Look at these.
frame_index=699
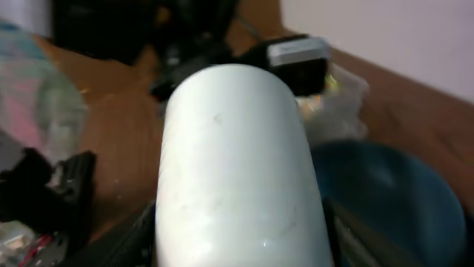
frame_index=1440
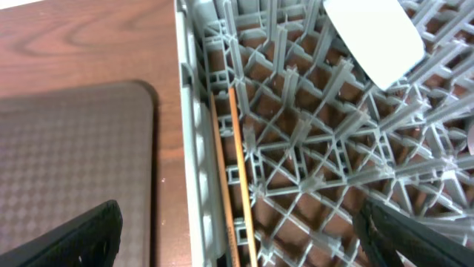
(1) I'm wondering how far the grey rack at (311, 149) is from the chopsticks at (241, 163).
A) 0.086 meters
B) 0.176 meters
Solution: A
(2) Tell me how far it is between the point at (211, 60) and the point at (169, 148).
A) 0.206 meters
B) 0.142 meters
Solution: B
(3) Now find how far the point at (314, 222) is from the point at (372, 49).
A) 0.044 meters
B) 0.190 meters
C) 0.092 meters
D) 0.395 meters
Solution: B
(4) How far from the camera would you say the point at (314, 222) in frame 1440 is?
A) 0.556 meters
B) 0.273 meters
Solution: B
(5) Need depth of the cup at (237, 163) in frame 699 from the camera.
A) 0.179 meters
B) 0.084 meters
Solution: B
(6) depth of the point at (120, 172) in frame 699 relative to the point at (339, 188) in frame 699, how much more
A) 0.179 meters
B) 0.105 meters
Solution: A
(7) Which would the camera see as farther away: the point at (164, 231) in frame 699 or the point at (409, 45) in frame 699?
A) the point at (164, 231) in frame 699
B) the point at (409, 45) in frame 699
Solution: B
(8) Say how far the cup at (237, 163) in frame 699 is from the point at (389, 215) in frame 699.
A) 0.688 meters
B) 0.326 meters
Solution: B
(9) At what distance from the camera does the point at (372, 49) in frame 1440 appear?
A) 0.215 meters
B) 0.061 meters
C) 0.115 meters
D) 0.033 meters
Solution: A
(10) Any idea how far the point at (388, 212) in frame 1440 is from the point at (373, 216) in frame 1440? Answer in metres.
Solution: 0.006 meters
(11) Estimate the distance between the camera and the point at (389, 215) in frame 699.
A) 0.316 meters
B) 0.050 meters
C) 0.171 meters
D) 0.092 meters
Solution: A
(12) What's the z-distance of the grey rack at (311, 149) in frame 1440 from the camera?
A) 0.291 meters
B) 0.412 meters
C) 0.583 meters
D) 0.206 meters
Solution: A
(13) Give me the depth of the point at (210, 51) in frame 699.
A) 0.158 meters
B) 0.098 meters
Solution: A
